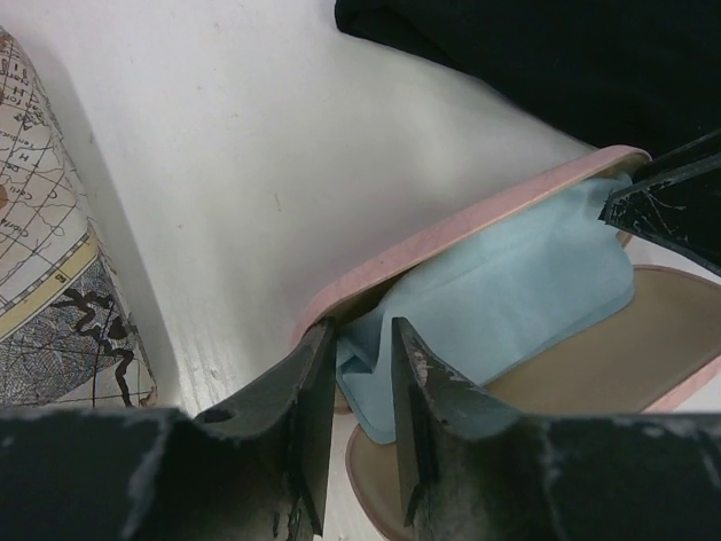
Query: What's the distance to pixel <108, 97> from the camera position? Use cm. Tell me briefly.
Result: It's about 17.2 cm away.
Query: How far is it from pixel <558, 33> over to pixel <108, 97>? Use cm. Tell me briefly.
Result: roughly 18.9 cm
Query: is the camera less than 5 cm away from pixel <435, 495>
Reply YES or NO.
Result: NO.
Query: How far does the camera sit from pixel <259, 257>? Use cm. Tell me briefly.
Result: 17.6 cm.
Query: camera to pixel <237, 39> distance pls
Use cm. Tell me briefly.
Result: Estimated at 18.4 cm.
